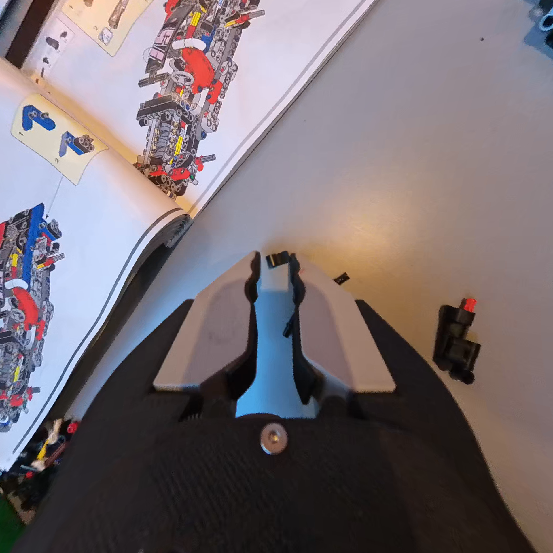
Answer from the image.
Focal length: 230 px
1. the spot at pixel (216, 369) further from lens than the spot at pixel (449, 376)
No.
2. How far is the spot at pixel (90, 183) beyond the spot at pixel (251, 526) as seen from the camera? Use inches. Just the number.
4.4
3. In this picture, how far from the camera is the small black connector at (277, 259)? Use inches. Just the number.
6.0
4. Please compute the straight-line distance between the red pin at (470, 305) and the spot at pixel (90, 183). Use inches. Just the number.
9.6
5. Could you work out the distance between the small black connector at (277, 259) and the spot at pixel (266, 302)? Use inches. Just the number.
1.2
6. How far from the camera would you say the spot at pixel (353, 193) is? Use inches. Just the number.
5.9
